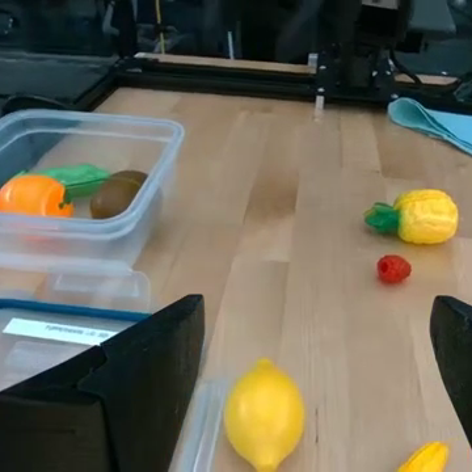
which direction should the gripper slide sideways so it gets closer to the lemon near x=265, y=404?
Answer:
left
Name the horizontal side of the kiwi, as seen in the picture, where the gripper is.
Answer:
right
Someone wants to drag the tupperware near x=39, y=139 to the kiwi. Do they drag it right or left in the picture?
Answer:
right
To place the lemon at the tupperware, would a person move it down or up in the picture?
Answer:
up
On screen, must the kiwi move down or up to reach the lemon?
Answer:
down
